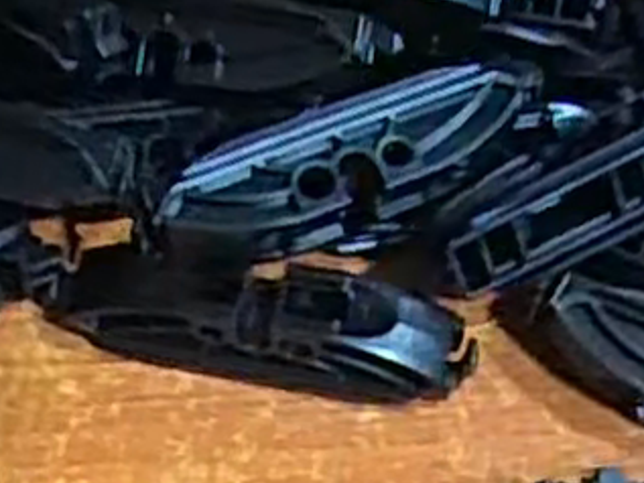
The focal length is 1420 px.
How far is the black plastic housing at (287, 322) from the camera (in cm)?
26.6
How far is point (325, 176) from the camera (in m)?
0.249
